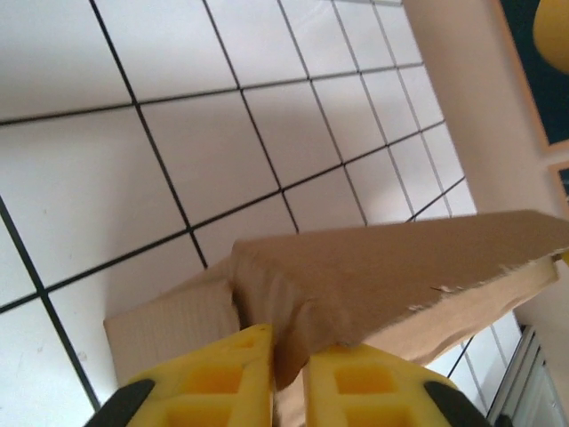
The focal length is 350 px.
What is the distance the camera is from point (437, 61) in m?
0.601

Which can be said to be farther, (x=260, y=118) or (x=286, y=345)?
(x=260, y=118)

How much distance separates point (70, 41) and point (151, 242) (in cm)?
14.7

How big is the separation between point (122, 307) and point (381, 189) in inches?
12.51

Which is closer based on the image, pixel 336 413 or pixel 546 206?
pixel 336 413

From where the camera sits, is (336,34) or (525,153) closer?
(336,34)

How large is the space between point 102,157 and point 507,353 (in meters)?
0.645

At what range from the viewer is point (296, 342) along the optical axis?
3.38 inches

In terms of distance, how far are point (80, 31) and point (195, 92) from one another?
0.087 metres

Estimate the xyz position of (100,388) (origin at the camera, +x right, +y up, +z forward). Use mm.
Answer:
(-110, -104, 209)

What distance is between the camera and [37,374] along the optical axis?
19.2 cm

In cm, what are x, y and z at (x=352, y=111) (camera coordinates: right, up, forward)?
(8.4, 12.5, 42.3)

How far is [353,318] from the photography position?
86mm

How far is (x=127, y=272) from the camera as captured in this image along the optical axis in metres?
0.232

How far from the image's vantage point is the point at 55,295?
20.5 cm

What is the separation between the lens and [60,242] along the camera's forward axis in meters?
0.211

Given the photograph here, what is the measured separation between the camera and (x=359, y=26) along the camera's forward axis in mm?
472
